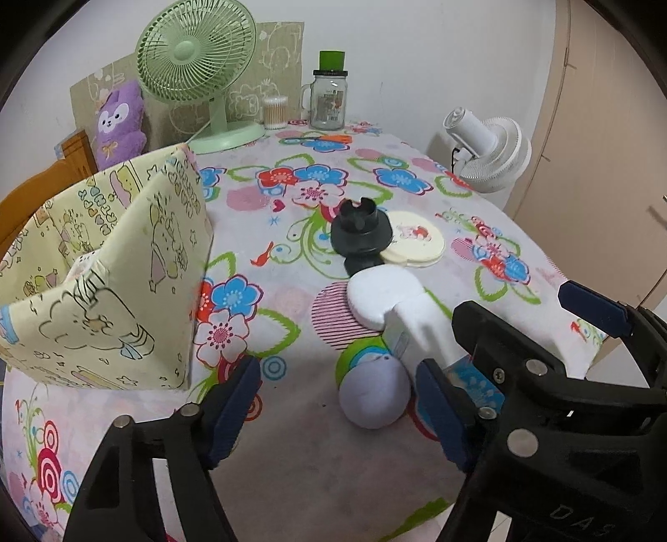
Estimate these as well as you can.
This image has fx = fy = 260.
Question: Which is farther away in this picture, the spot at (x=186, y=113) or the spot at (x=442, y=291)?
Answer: The spot at (x=186, y=113).

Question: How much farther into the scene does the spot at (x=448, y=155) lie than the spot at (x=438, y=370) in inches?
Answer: 27.1 in.

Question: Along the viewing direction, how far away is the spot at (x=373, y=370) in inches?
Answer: 5.6 in.

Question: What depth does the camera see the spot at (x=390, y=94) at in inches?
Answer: 22.0 in.

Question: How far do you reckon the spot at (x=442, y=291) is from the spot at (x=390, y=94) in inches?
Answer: 26.5 in.

